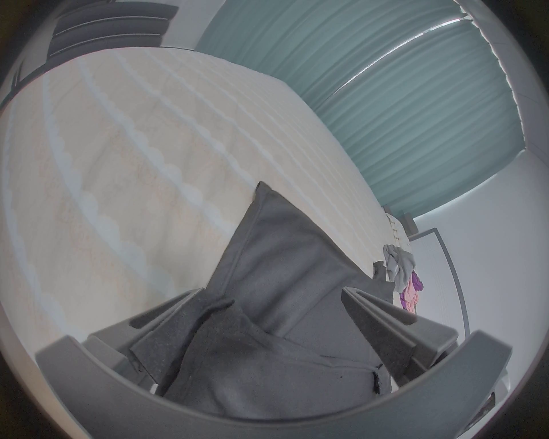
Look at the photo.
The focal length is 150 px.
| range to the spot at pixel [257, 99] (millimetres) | 344 |
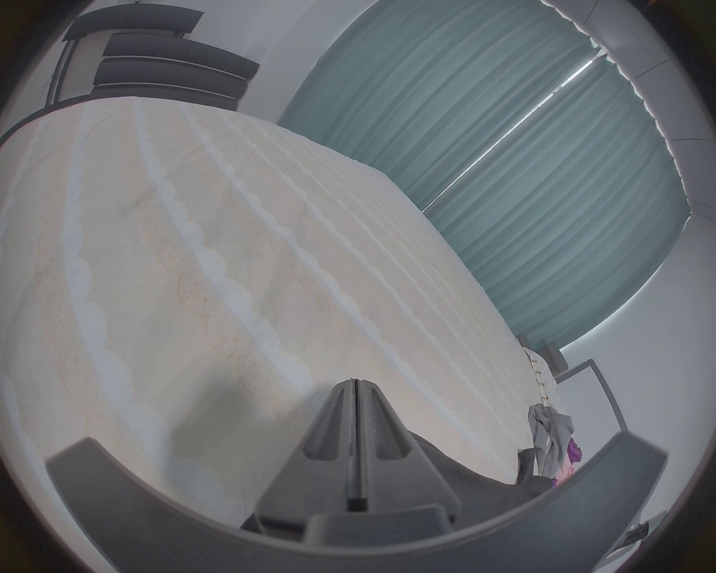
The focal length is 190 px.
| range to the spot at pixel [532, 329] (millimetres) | 1263 |
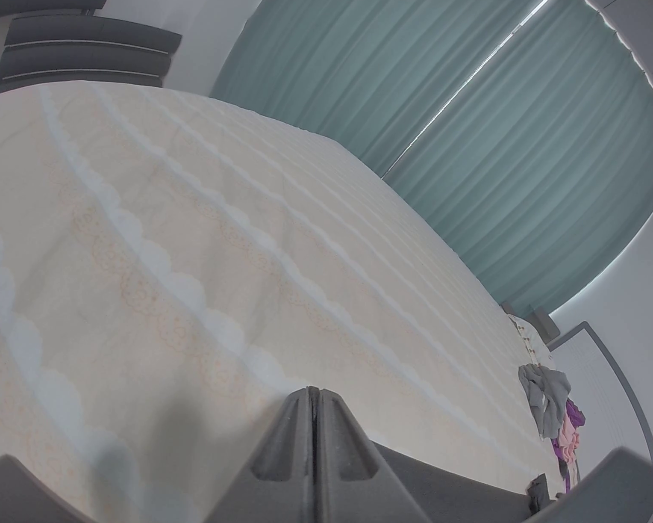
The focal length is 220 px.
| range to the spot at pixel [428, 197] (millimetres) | 1384 |
